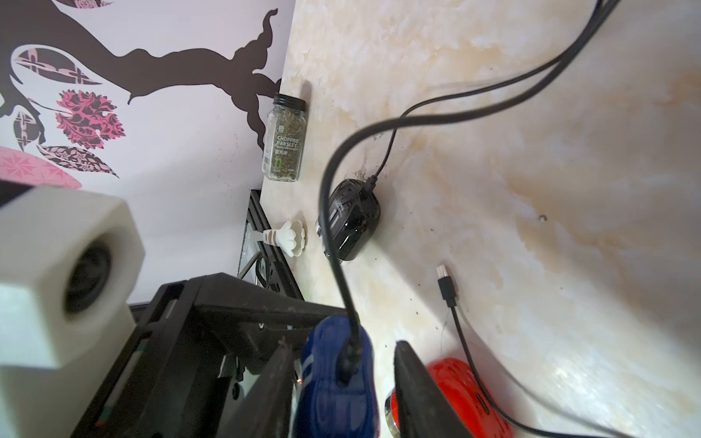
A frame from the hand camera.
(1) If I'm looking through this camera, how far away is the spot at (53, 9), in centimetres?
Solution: 32.3 centimetres.
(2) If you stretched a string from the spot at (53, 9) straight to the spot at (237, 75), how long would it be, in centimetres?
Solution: 23.3 centimetres.
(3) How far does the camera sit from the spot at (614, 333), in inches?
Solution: 4.5 inches.
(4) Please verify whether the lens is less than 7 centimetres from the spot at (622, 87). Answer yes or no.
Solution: No.
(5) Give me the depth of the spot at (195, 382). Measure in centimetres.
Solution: 11.8 centimetres.
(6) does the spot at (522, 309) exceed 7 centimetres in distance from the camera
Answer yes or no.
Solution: Yes.
